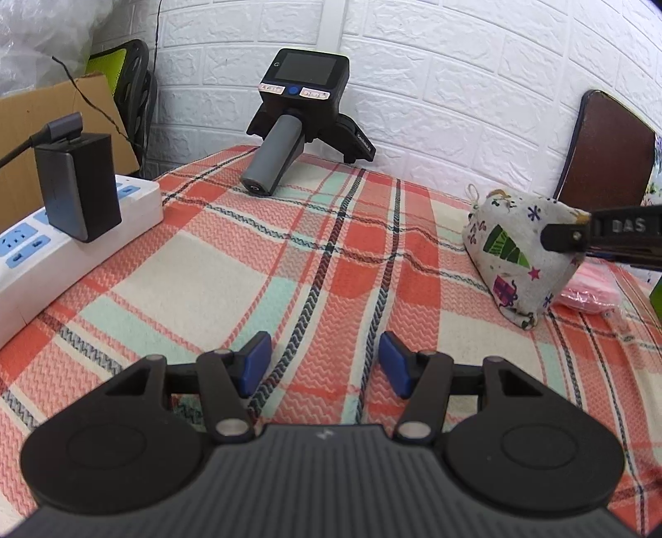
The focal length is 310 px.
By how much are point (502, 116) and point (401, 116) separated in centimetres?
14.6

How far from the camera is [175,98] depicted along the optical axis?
1.431 ft

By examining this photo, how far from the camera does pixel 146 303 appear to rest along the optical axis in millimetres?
150

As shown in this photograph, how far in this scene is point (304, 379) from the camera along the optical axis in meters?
0.13

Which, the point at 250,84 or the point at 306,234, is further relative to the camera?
the point at 250,84

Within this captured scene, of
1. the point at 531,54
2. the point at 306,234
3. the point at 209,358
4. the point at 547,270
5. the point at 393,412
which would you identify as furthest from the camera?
the point at 531,54

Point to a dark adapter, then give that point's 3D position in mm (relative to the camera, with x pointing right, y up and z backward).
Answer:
(77, 186), at (-123, 40, -114)

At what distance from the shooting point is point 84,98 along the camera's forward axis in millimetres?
249

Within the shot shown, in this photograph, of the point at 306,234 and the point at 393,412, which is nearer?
the point at 393,412

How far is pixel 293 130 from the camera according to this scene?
291 millimetres

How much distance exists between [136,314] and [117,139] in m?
0.30

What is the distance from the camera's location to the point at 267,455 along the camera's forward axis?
0.05 metres

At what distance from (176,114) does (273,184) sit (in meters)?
0.34

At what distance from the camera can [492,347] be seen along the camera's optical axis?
0.529 feet

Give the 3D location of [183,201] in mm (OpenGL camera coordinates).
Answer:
(-119, 55, -240)

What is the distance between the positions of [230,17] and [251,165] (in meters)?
0.31

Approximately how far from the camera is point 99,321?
0.421 ft

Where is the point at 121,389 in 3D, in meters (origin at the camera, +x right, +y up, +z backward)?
(-0.058, -0.036, -0.071)
